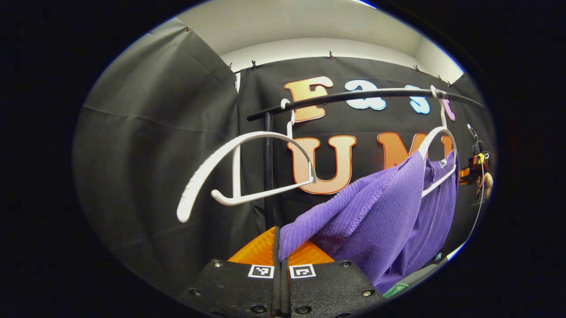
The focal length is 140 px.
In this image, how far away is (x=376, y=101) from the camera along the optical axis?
559 mm

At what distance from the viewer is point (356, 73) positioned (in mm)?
607

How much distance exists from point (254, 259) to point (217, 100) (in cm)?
73.5

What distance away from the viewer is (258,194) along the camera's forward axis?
150 mm

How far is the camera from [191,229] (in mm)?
338

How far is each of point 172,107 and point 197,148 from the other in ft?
0.635

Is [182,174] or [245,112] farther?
[245,112]

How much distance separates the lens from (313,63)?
2.316ft

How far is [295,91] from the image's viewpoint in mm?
706

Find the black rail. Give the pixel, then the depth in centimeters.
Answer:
[353,96], 18.7 centimeters

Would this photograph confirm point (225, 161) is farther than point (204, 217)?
Yes

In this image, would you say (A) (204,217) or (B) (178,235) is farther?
(A) (204,217)

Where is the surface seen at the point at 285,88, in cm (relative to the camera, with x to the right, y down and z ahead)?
(2.0, -48.6, 72.6)

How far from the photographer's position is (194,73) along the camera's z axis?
1.365 feet

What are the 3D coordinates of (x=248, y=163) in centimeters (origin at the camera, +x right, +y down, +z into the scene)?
(-18.2, 1.5, 73.7)

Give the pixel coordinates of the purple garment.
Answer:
(380, 212)

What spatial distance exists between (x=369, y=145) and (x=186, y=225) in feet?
2.677

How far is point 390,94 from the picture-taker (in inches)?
6.08

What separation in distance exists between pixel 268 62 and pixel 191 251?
50.87 inches
